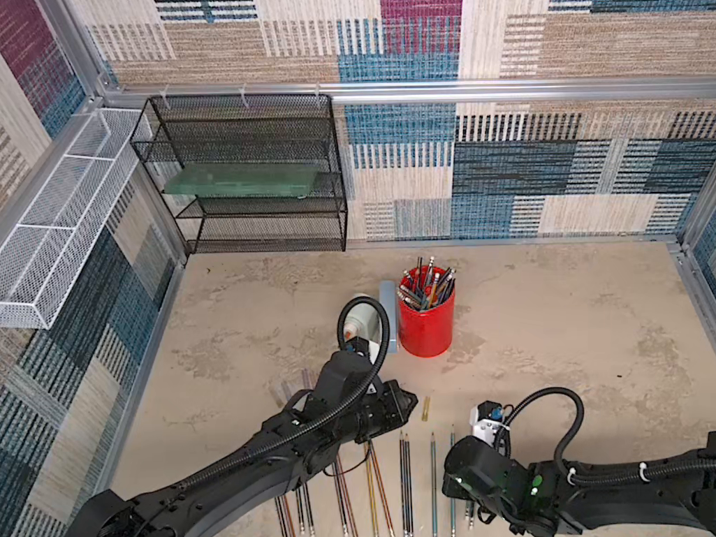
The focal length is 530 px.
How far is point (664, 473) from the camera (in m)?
0.518
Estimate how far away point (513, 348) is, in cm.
104.8
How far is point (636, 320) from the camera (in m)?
1.094
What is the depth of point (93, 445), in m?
0.930
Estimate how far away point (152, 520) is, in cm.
45.0
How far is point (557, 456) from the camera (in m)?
0.644
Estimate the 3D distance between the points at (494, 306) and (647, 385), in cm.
33.3
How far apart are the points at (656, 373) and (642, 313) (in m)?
0.143
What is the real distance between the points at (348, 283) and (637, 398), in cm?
62.8
